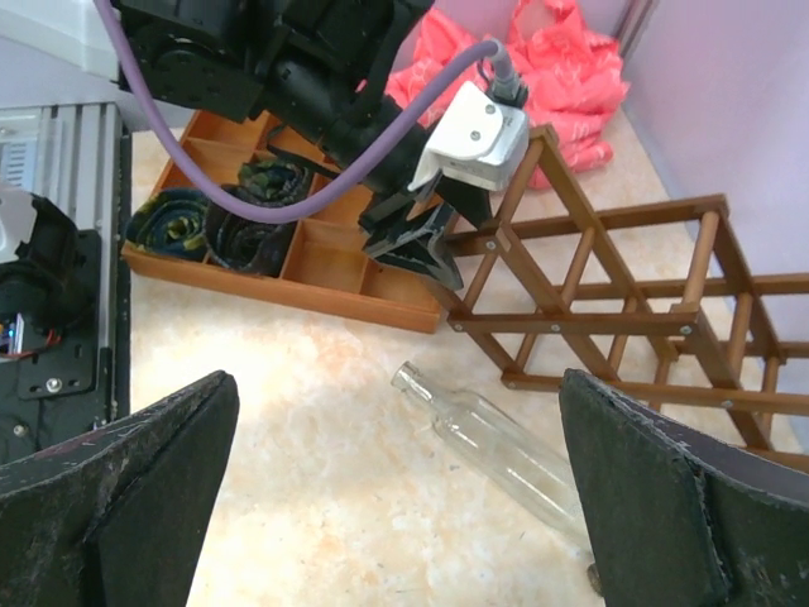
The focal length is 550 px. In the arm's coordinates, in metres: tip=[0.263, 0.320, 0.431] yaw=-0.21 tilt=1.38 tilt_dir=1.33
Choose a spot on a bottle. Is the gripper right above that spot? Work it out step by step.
Bottle: pixel (478, 430)
Going straight down, the gripper lands at: (347, 543)
Offset right in the image ~ 0.131 m
Offset up in the image ~ 0.111 m
Image right, in the arm's axes = (cos(yaw), sin(yaw)) = (cos(-0.21), sin(-0.21)) = (0.978, -0.208)
Image up, in the arm's axes = (-sin(yaw), cos(yaw)) = (0.208, 0.978)
Move = offset right * image right + offset up * image up = 0.131 * (0.978, -0.208) + 0.111 * (0.208, 0.978) = (0.151, 0.081) m
Target = tip + move = (0.263, 0.320) + (0.151, 0.081) = (0.414, 0.401) m
Distance to move = sqrt(0.151**2 + 0.081**2) = 0.171 m
Lined up (within 0.02 m)? 0.171 >= 0.02, so no
